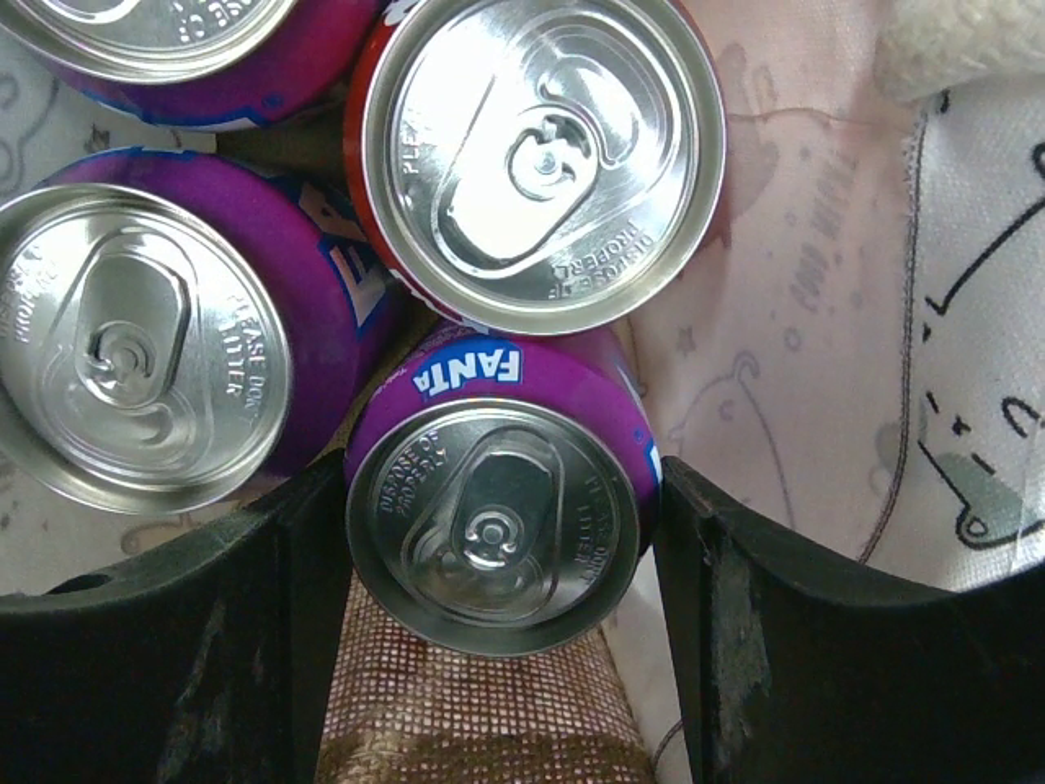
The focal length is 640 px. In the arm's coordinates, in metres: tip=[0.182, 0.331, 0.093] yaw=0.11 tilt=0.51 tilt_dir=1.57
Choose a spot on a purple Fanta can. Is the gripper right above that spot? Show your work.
Purple Fanta can: pixel (490, 547)
Where the gripper would land: (521, 459)
Offset right in the image: about -0.006 m
Offset up in the image: about 0.006 m (measured in the arm's xy plane; from this camera angle, the point appears below the landing spot)
Image right, in the arm's axes = (cos(yaw), sin(yaw)) = (cos(0.11), sin(0.11)) = (0.994, 0.110)
Image up, in the arm's axes = (-sin(yaw), cos(yaw)) = (-0.110, 0.994)
Move = offset right * image right + offset up * image up = -0.006 * (0.994, 0.110) + 0.006 * (-0.110, 0.994) = (-0.007, 0.005) m
New position = tip + move = (0.182, 0.331) + (-0.007, 0.005) = (0.175, 0.336) m
Length of the move = sqrt((-0.007)^2 + 0.005^2) = 0.009 m
Lined up (within 0.02 m)? 0.009 < 0.02, so yes
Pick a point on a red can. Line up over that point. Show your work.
Red can: pixel (539, 147)
Where the gripper would land: (521, 459)
Offset right in the image: about 0.002 m
Offset up in the image: about 0.068 m
Image right, in the arm's axes = (cos(yaw), sin(yaw)) = (cos(0.11), sin(0.11)) = (0.994, 0.110)
Image up, in the arm's axes = (-sin(yaw), cos(yaw)) = (-0.110, 0.994)
Move = offset right * image right + offset up * image up = 0.002 * (0.994, 0.110) + 0.068 * (-0.110, 0.994) = (-0.005, 0.068) m
New position = tip + move = (0.182, 0.331) + (-0.005, 0.068) = (0.177, 0.399) m
Length of the move = sqrt((-0.005)^2 + 0.068^2) = 0.068 m
Lined up already (within 0.02 m)? 0.068 >= 0.02, so no
